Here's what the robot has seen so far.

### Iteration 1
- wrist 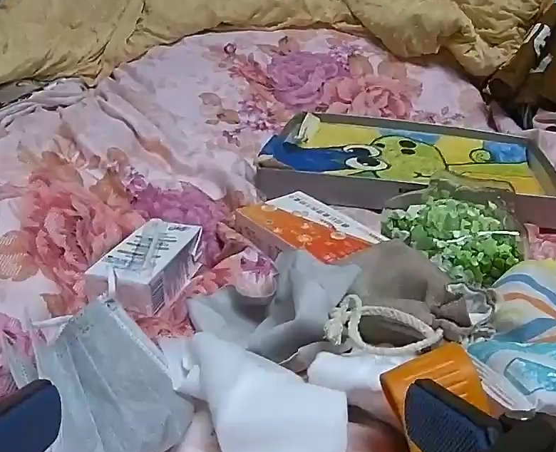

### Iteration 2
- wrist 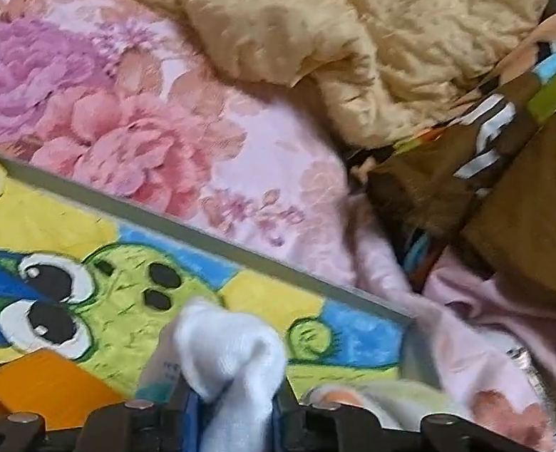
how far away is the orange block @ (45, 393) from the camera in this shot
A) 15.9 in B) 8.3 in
B)
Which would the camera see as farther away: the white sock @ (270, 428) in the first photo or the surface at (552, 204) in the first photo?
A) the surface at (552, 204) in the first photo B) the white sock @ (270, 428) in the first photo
A)
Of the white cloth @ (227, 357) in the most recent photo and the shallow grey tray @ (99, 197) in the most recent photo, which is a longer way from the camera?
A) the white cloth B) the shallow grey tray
B)
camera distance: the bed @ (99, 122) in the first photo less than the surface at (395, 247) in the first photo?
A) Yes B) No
B)
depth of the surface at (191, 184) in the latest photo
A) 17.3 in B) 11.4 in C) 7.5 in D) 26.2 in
A)
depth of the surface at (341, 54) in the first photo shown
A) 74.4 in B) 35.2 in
B)
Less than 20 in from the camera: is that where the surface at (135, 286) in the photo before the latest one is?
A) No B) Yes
B)
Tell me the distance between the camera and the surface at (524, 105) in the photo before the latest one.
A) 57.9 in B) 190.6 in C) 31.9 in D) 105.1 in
C)
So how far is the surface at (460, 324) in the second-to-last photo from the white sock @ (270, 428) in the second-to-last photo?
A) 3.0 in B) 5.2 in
B)
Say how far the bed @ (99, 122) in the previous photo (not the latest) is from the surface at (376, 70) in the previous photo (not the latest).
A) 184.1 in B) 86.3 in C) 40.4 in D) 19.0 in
D)
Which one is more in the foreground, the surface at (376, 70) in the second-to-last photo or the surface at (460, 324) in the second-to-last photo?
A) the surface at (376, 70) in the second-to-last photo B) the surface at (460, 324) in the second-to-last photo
B)
